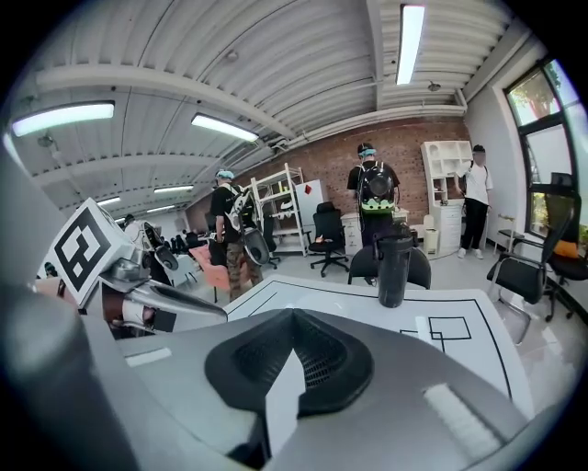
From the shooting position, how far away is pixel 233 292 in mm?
1554

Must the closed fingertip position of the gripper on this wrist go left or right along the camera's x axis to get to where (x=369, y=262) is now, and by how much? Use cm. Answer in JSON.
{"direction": "right", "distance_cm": 42.9}

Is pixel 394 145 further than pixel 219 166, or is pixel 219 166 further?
pixel 219 166

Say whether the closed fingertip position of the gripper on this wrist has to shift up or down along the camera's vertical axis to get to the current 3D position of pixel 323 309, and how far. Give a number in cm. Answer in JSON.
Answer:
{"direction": "down", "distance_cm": 14.6}

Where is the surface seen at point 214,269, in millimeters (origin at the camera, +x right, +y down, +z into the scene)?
(-1024, 379, 1620)

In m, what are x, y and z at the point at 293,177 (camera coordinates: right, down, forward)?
(-0.026, -1.491, 3.159)

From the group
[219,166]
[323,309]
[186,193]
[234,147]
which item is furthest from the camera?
[186,193]

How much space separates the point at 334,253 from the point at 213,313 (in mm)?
2642

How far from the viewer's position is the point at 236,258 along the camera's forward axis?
1.55m

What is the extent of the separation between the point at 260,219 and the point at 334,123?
2.59 m

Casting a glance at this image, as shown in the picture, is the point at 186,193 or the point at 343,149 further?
the point at 186,193

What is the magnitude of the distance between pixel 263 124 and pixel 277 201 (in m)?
1.85

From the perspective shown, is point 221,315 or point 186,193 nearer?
point 221,315

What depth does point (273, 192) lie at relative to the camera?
3595mm

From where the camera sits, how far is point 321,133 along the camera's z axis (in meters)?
2.39

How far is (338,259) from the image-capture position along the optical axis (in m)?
2.29

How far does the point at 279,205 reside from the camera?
356.5 cm

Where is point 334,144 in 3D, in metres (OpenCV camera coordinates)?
(0.865, -2.032, 2.594)

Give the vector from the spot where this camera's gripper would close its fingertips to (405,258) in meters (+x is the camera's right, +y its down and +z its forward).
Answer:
(0.251, -0.010, 0.151)

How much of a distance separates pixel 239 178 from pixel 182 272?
10.522 feet

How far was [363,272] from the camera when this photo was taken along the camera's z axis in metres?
0.74

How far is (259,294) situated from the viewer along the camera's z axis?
0.51 metres

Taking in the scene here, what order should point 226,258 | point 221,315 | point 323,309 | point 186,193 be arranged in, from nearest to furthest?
1. point 221,315
2. point 323,309
3. point 226,258
4. point 186,193

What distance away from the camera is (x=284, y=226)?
365.6cm

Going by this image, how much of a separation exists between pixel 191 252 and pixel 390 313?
7.351ft

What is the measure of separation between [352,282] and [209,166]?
434.6cm

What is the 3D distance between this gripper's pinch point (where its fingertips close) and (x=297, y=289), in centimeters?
41.5
